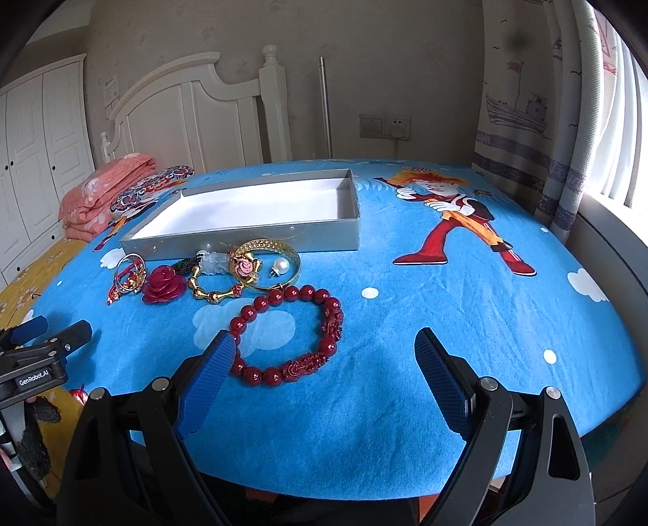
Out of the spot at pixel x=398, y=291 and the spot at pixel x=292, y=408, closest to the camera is the spot at pixel x=292, y=408.
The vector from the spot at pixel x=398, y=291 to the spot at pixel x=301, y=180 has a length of 25 centimetres.
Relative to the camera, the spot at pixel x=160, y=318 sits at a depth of 17 centimetres.
